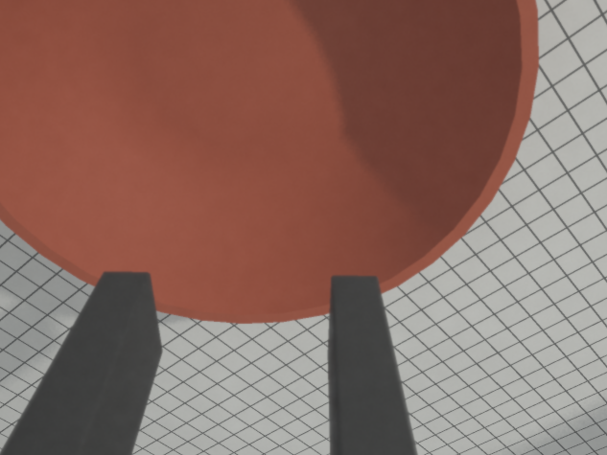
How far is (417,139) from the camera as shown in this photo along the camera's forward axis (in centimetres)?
13.6

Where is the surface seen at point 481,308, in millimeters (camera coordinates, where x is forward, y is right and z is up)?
(185, 56, -25)

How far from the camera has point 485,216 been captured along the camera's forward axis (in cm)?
16.4

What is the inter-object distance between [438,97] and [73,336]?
8.8 cm

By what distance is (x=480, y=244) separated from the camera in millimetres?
170

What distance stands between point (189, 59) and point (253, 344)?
0.321 ft

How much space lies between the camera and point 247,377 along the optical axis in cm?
20.6

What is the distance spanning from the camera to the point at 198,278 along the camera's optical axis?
0.486 feet

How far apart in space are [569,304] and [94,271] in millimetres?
138

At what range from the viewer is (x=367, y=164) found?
0.474ft

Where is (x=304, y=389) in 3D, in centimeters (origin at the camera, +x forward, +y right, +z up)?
(20.9, 0.0, -5.7)

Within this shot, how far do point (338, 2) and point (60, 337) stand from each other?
138 millimetres

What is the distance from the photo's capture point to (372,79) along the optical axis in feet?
0.449

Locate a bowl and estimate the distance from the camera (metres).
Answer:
(232, 134), 0.146 metres

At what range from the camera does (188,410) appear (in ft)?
0.712
